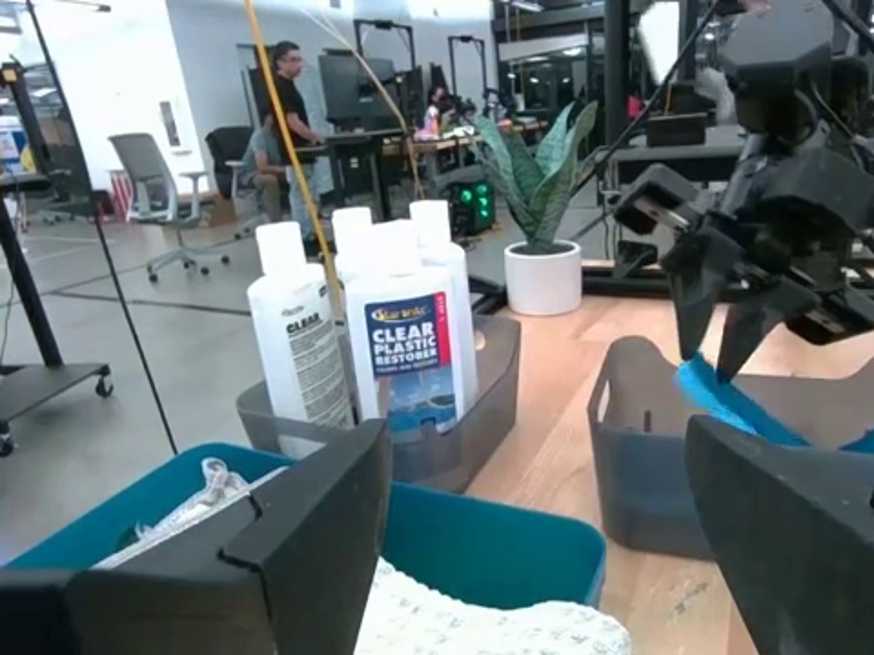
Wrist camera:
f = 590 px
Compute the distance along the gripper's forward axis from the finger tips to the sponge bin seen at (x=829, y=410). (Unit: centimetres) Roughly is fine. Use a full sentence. Ignoring sideways offset, the sponge bin seen at (x=829, y=410) is ahead of the fingertips along the gripper's pointing direction by 24 cm.
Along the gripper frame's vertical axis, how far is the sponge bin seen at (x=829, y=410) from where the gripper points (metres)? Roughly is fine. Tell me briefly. It's 0.12 m down.
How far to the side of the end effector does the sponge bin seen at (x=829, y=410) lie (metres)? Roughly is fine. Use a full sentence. Centering the tool tip on the sponge bin seen at (x=829, y=410) calls for a sideways translation of 0.21 m right.
